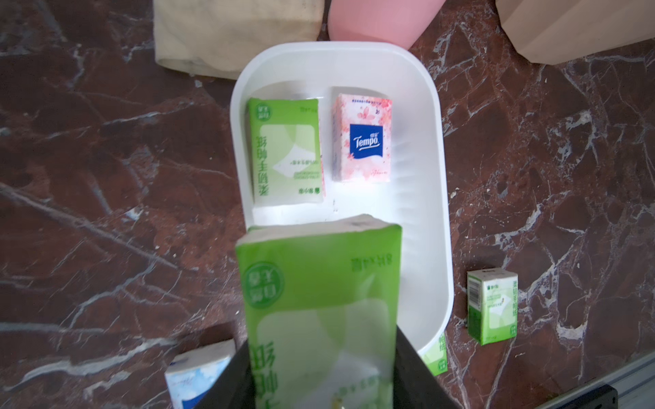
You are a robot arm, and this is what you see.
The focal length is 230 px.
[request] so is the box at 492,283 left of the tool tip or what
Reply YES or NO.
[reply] NO
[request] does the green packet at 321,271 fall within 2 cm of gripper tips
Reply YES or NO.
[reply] NO
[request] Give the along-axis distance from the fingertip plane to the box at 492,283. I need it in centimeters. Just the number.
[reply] 13.4
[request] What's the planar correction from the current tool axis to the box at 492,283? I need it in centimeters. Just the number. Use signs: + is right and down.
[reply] 19.1, 10.7
